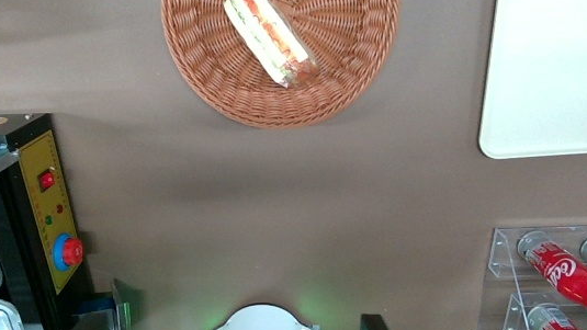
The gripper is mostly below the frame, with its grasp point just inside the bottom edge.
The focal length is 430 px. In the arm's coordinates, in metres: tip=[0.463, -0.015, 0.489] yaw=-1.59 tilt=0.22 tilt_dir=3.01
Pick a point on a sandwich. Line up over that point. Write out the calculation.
Sandwich: at (269, 33)
Going straight down, the gripper lands at: (266, 95)
Gap right in the image ≈ 0.006 m
Gap up in the image ≈ 0.085 m
Image right, in the arm's axes = (cos(yaw), sin(yaw)) = (cos(-1.59), sin(-1.59)) = (-0.019, -1.000)
Image up, in the arm's axes = (-sin(yaw), cos(yaw)) = (1.000, -0.019)
Move = gap right × image right + gap up × image up = 0.006 × (-0.019, -1.000) + 0.085 × (1.000, -0.019) = (0.085, -0.008) m
New position = tip + move = (0.463, -0.015) + (0.085, -0.008) = (0.548, -0.023) m
Length of the move = √(0.085² + (-0.008)²) = 0.085 m
Lined up already (within 0.02 m)? 0.085 ≥ 0.02, so no
